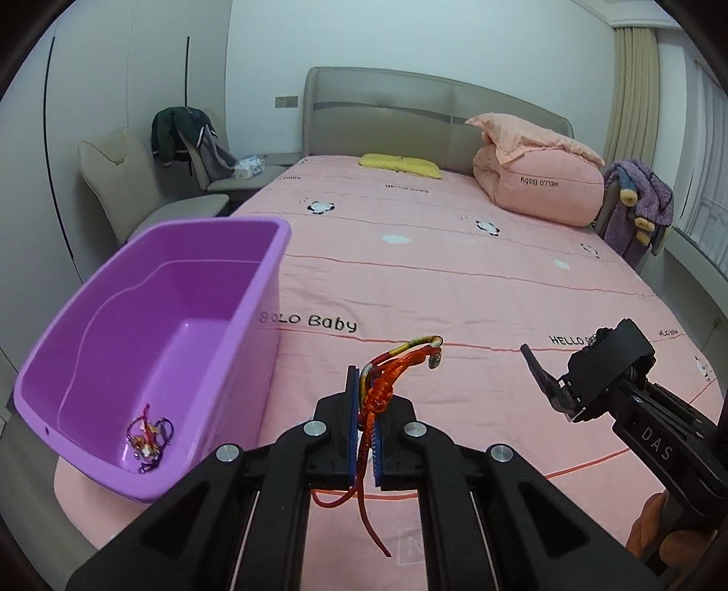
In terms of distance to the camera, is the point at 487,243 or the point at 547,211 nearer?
the point at 487,243

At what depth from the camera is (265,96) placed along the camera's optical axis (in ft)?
4.954

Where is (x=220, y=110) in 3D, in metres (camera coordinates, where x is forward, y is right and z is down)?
(1.489, -1.067, -1.431)

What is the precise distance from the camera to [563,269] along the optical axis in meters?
0.737

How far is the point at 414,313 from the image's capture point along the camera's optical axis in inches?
20.07

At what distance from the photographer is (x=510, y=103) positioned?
132.4cm

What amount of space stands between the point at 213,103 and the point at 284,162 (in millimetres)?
789

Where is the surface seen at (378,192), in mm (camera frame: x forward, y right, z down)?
(1087, 54, -458)

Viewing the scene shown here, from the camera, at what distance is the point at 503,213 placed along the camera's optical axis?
1.090m

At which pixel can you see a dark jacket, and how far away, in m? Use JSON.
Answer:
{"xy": [184, 128], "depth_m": 0.938}

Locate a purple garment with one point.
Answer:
(641, 206)

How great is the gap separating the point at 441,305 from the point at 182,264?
18.69 inches

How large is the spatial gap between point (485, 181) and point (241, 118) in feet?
5.790

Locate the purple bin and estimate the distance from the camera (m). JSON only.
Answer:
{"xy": [255, 291], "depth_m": 0.229}

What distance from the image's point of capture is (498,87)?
133.4 centimetres

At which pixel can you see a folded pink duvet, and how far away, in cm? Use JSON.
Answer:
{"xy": [537, 181], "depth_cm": 96.8}

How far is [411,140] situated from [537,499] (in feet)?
6.005

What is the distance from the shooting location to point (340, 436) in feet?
0.251

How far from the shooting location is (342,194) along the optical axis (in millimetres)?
1020

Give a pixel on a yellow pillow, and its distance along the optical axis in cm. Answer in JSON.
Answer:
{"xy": [401, 165], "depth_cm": 143.6}

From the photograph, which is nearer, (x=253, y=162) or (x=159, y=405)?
(x=159, y=405)

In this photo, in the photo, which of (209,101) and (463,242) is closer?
(463,242)
